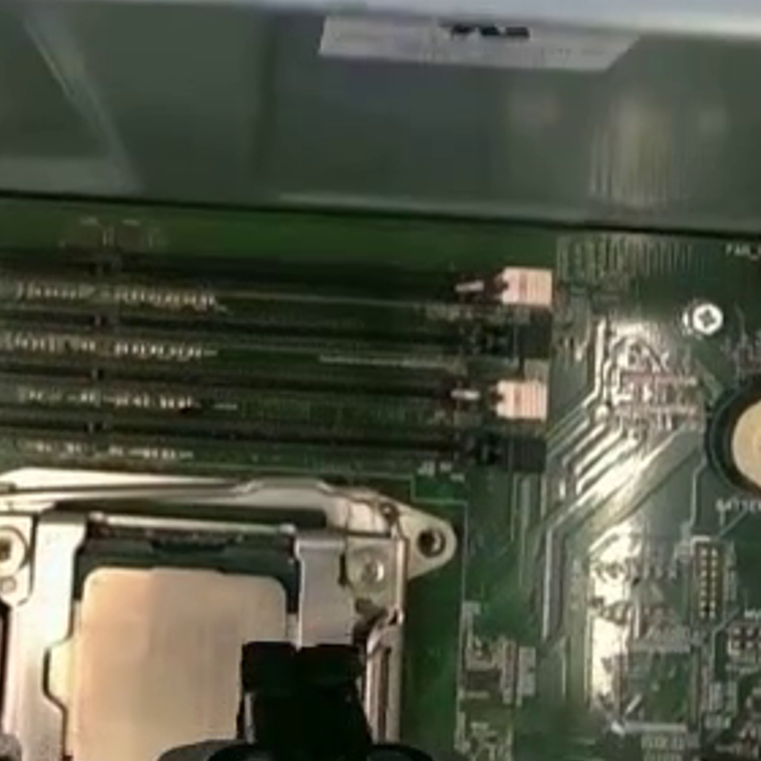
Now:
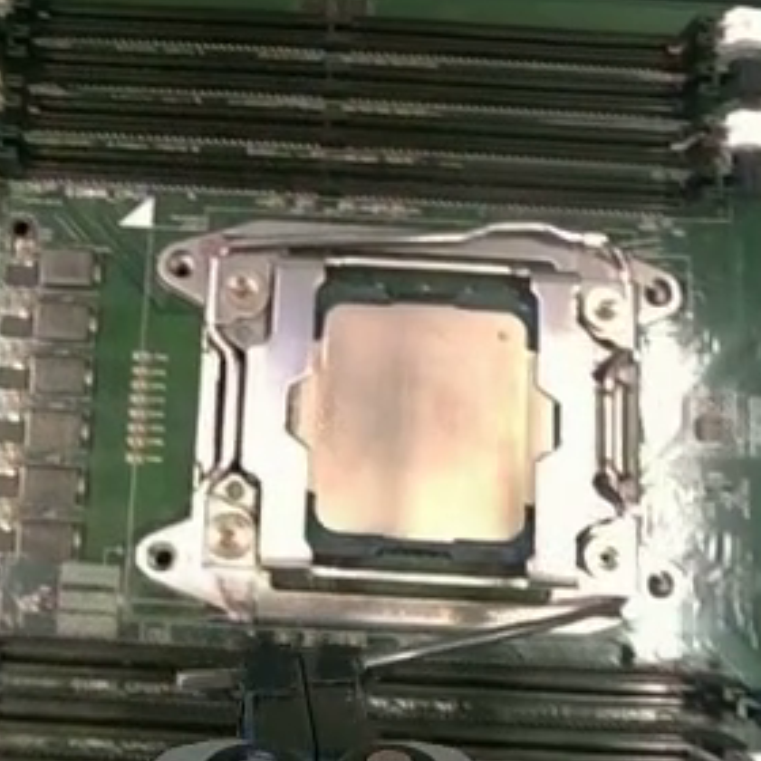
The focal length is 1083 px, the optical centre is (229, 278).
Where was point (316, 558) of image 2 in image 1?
out of view
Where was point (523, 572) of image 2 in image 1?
out of view
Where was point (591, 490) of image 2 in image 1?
hidden
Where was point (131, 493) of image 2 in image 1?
out of view
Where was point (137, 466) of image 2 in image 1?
out of view
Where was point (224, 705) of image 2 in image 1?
out of view
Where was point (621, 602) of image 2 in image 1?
out of view
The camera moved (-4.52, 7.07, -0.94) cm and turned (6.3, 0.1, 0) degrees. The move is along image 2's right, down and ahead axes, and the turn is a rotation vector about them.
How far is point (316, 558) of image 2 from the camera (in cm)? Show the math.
In image 1: out of view, so can't triangulate
Depth ≈ 20.0 cm
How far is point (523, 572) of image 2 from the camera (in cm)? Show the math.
In image 1: out of view, so can't triangulate
Depth ≈ 19.7 cm
